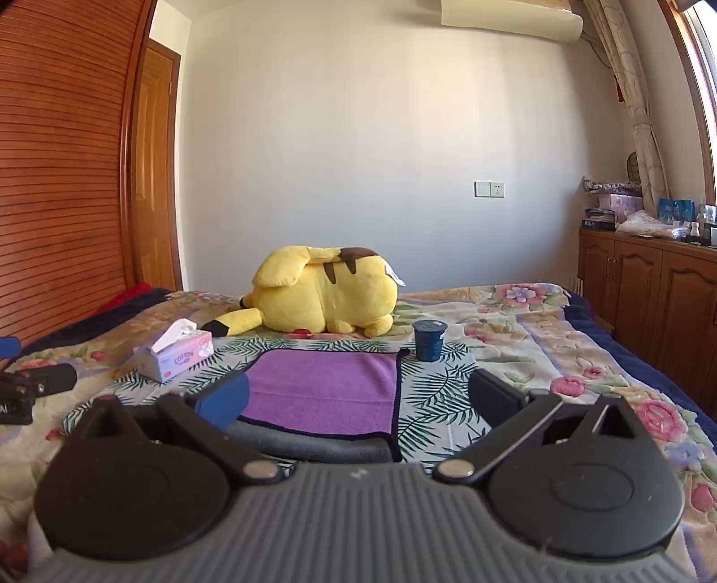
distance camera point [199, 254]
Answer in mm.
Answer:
About 1919 mm from the camera.
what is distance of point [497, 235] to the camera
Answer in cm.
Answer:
166.3 cm from the camera.
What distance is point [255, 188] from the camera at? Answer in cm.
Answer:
About 177.6 cm.
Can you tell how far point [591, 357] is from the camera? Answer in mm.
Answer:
It's about 570 mm away.
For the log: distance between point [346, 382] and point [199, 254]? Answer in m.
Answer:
Close to 1.765 m.
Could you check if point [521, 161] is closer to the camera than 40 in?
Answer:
no
